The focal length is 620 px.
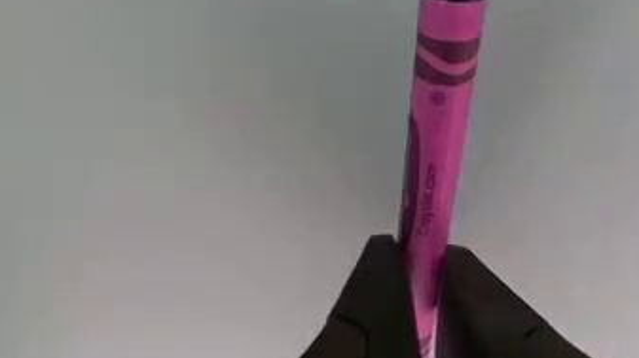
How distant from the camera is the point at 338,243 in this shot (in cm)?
10.6

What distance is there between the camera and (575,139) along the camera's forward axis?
97 millimetres

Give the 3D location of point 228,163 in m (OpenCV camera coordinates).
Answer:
(-0.014, -0.002, 0.097)

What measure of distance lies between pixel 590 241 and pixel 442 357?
0.136 ft

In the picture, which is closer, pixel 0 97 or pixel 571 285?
pixel 0 97

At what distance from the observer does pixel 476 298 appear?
82 millimetres

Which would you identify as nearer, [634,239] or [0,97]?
[0,97]

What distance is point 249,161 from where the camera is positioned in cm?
9.7

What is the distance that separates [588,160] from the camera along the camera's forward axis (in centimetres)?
10.0

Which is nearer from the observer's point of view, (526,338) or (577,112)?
(526,338)

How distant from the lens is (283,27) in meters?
0.085

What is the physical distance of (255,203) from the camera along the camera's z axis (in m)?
0.101

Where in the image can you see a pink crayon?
(438, 91)

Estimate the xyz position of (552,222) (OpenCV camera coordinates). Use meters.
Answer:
(0.041, 0.008, 0.106)

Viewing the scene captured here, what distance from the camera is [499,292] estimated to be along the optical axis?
8.4cm

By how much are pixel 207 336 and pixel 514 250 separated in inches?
2.29

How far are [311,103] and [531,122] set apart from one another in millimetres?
35
